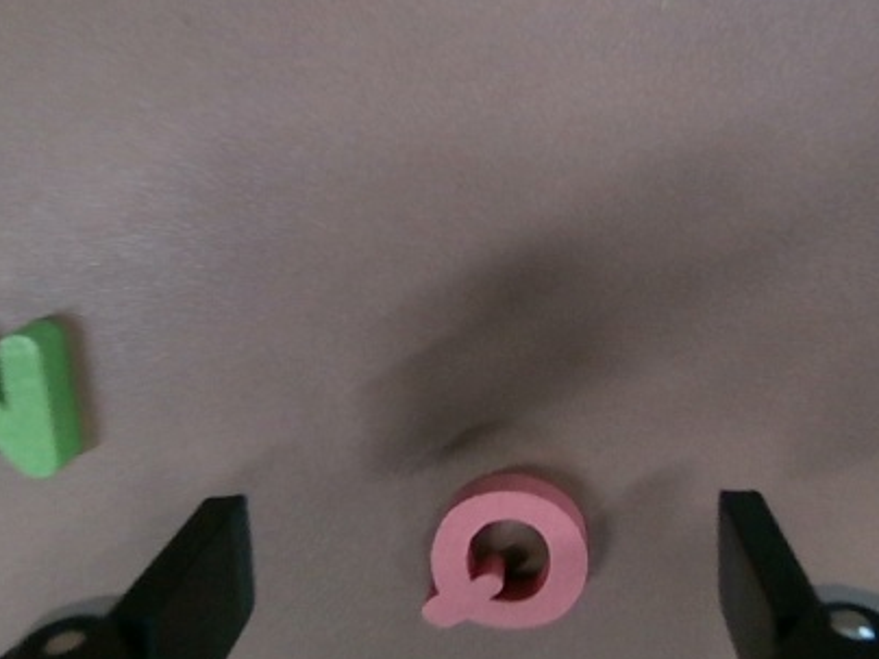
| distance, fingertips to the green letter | 10cm |
